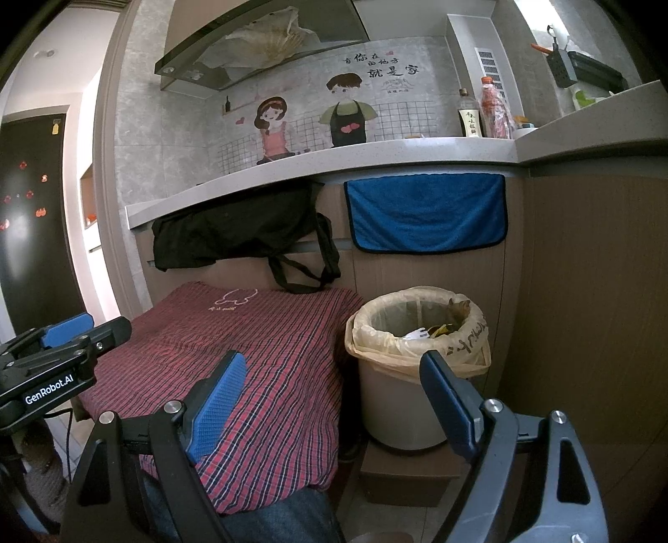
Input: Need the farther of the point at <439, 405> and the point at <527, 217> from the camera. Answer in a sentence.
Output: That's the point at <527, 217>.
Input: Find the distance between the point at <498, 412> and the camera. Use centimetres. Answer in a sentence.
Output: It's 6 cm away.
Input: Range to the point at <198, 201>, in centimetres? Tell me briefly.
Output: About 66 cm from the camera.
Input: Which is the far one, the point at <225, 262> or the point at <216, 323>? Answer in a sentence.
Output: The farther one is the point at <225, 262>.
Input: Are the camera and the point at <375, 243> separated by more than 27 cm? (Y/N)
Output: Y
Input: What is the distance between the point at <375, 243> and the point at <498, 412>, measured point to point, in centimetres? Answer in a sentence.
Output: That's roughly 52 cm.
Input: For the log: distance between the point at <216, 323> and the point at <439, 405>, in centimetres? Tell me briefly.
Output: Straight line: 53 cm.
